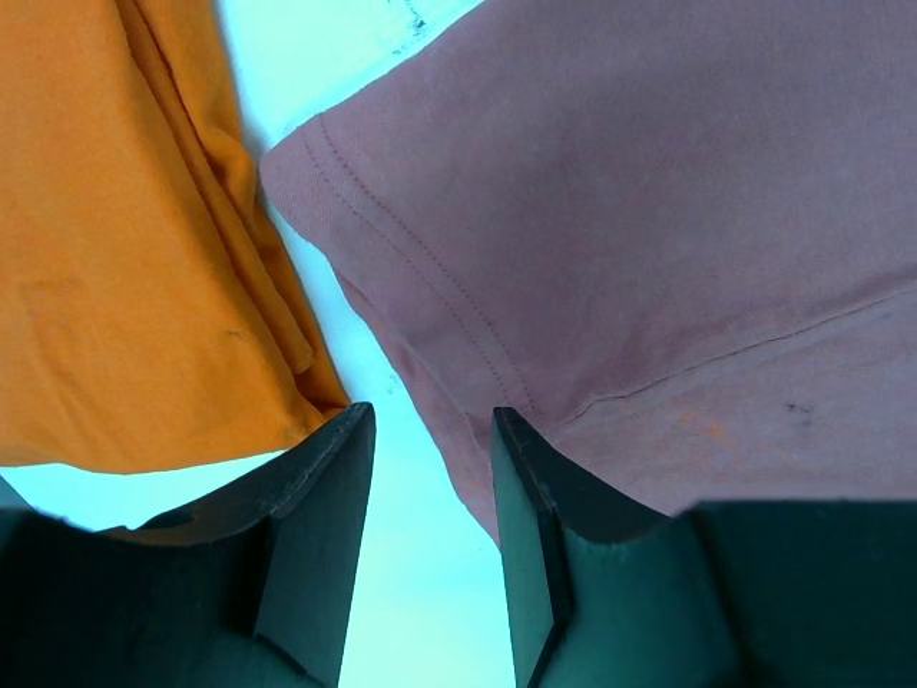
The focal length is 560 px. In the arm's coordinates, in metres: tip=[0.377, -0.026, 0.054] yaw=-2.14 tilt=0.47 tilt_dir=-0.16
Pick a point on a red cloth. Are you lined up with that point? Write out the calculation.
Red cloth: pixel (619, 221)
Where the gripper would land: (459, 356)
Error right in the picture: about 0.045 m
Error up in the picture: about 0.047 m
Picture right, in the arm's axes = (cos(yaw), sin(yaw)) = (cos(-2.14), sin(-2.14)) = (-0.539, -0.842)
Picture up, in the arm's axes = (-sin(yaw), cos(yaw)) = (0.842, -0.539)
Move = error right * picture right + error up * picture up = 0.045 * (-0.539, -0.842) + 0.047 * (0.842, -0.539) = (0.015, -0.063) m
New position = tip + move = (0.377, -0.026) + (0.015, -0.063) = (0.392, -0.089) m
Distance to move = sqrt(0.015^2 + (-0.063)^2) = 0.065 m
Lined up (within 0.02 m)? 0.065 >= 0.02, so no
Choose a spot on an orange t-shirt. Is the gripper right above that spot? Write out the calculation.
Orange t-shirt: pixel (161, 343)
Where the gripper would land: (459, 356)
Error right in the picture: about -0.090 m
Error up in the picture: about 0.007 m
Picture right, in the arm's axes = (cos(yaw), sin(yaw)) = (cos(-2.14), sin(-2.14)) = (-0.539, -0.842)
Picture up, in the arm's axes = (-sin(yaw), cos(yaw)) = (0.842, -0.539)
Move = error right * picture right + error up * picture up = -0.090 * (-0.539, -0.842) + 0.007 * (0.842, -0.539) = (0.054, 0.072) m
New position = tip + move = (0.377, -0.026) + (0.054, 0.072) = (0.431, 0.046) m
Distance to move = sqrt(0.054^2 + 0.072^2) = 0.090 m
Lined up (within 0.02 m)? 0.090 >= 0.02, so no
